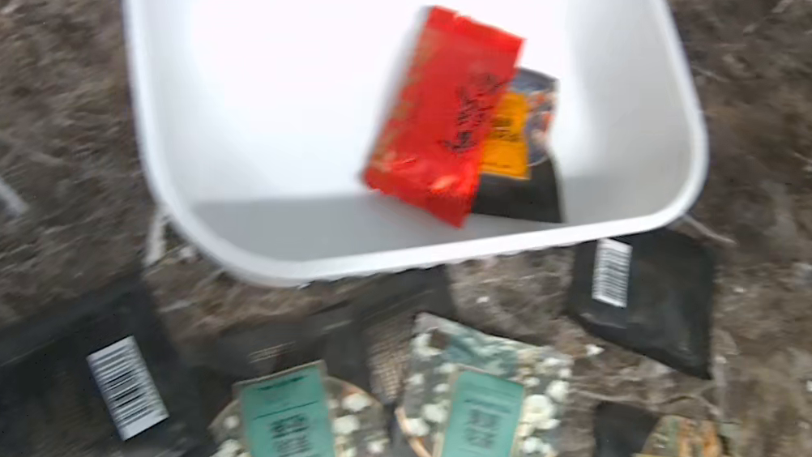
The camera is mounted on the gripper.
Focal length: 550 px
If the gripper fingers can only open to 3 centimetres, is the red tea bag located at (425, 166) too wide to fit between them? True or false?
true
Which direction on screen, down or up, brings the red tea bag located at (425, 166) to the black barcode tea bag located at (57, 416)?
down
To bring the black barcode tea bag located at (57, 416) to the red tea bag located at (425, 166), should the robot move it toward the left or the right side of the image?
right
